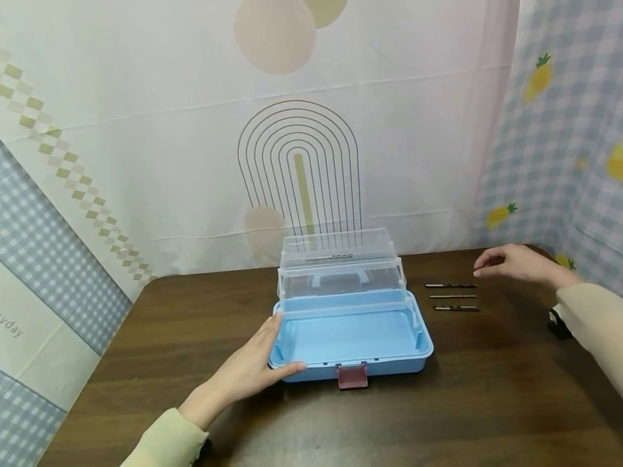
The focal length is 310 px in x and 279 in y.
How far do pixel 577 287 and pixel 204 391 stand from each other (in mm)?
534

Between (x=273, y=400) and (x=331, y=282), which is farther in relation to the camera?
(x=331, y=282)

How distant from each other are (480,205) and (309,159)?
40.3 cm

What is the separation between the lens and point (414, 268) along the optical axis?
2.472 ft

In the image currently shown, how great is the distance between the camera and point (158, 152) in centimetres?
61.1

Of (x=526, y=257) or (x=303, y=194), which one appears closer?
(x=526, y=257)

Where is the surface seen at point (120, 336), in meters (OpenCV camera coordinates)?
(-0.400, 0.241, 0.665)

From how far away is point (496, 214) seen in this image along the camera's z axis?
27.83 inches

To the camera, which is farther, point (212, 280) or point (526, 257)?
point (212, 280)

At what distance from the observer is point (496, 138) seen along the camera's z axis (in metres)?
0.566

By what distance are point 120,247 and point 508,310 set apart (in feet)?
2.771

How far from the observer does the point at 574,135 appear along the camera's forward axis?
23.24 inches

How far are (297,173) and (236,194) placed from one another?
0.141 meters

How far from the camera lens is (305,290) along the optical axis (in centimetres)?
71.3

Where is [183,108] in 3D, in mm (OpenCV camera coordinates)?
(-228, -247, 560)

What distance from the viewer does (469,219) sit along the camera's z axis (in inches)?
28.08

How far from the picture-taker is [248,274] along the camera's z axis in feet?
2.630

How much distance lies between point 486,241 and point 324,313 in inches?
17.93

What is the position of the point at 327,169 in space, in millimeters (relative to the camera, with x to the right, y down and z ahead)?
(34, -149, 648)

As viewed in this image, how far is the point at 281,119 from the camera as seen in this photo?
58.7 cm

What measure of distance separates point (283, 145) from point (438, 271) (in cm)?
47.5
